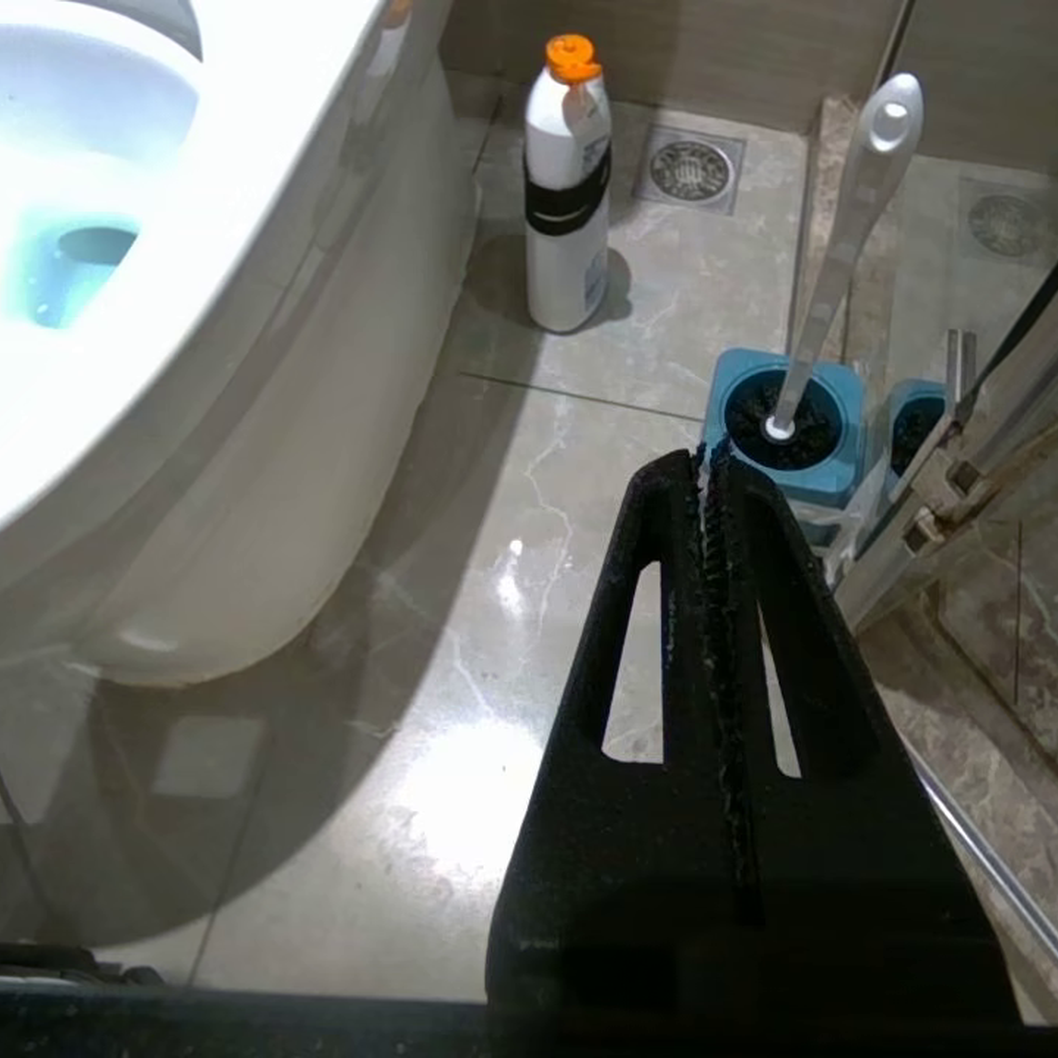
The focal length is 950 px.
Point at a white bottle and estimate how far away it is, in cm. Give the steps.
Position in the image: (563, 182)
Edge pixels: (523, 183), (609, 183)
Apparent size = 609 − 523 = 86 px
Real size ≈ 6.6 cm
Depth = focal length × real size ÷ apparent size = 950 × 6.6 ÷ 86 = 72.9 cm
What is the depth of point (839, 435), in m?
0.618
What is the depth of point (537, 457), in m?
0.802
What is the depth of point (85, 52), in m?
0.515
